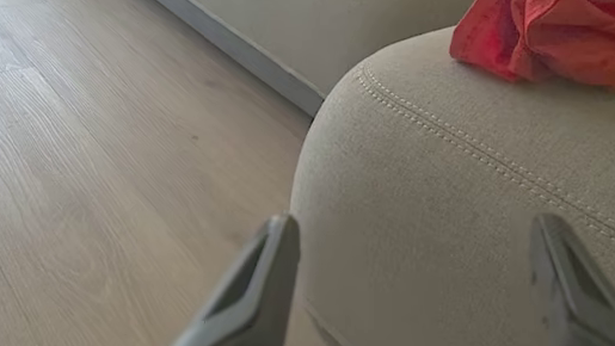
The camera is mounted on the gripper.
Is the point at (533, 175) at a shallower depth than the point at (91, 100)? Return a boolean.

True

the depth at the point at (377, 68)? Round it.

46 cm

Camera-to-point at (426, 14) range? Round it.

71 cm

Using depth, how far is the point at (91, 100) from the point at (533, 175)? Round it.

88 cm

